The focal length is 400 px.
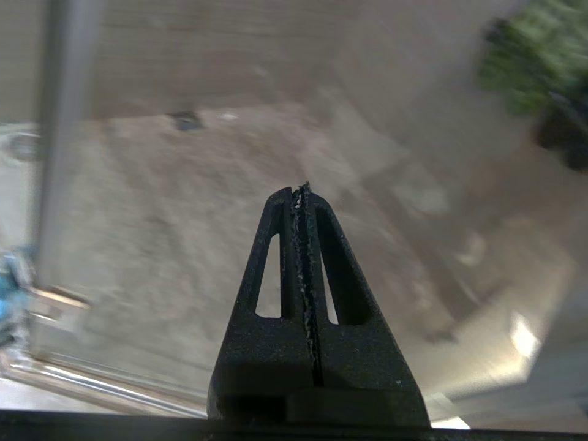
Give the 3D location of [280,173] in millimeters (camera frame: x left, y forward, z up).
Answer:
(44, 1209, 144)

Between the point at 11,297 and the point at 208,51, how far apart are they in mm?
708

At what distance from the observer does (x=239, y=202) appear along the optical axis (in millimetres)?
1058

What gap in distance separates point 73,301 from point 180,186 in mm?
629

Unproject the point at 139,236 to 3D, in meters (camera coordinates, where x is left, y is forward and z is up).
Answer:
(0.346, 0.846, -0.036)

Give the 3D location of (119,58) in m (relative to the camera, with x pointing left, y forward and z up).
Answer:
(0.388, 0.836, 0.360)

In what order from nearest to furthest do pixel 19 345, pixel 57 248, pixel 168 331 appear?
pixel 57 248
pixel 19 345
pixel 168 331

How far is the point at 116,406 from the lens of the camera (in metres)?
0.618

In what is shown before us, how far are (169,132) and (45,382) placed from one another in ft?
2.330

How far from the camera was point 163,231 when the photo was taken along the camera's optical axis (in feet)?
2.908

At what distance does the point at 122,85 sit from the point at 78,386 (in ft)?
2.169

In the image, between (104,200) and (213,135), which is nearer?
(104,200)

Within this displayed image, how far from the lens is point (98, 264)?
0.770 metres

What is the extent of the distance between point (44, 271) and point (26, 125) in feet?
2.020

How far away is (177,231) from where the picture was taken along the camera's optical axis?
90.6 centimetres

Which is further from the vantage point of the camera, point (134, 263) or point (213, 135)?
point (213, 135)

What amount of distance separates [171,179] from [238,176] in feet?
0.664

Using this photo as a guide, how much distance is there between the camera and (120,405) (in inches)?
24.48

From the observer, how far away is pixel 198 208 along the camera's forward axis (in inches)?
38.31

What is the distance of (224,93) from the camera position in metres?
1.090

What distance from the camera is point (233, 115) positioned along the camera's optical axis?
3.906 ft

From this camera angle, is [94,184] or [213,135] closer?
[94,184]

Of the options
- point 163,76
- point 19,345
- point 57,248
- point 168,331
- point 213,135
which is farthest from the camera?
point 213,135
